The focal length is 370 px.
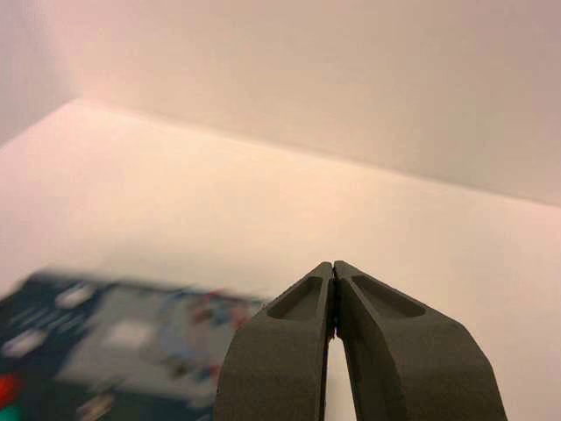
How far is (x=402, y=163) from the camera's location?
25.33 inches

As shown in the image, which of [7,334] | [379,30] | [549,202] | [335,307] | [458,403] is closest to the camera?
[458,403]

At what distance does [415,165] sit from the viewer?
25.02 inches

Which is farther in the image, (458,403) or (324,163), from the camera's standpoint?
(324,163)

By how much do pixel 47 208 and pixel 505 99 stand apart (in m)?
0.76

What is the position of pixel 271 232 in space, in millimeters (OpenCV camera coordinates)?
(-13, 36, 600)

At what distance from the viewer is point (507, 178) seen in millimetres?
590

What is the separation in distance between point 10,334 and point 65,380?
0.09 metres

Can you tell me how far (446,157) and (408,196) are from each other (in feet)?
0.30

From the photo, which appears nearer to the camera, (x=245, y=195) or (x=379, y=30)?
(x=379, y=30)

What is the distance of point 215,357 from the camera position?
1.245 ft

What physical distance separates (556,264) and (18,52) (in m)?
1.06

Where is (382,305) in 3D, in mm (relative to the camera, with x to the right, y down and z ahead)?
(27, 25, 95)

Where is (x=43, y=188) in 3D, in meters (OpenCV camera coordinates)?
(-0.428, -0.041, 0.713)

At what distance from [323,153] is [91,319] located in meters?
0.46

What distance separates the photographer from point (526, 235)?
1.834ft

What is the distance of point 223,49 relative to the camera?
610 millimetres

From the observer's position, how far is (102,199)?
68.0 centimetres

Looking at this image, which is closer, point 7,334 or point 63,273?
point 7,334

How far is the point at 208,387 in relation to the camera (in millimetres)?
359

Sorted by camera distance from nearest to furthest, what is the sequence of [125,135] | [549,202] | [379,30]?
[379,30] → [549,202] → [125,135]

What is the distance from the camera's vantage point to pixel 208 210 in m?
0.64

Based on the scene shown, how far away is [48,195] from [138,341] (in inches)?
16.94
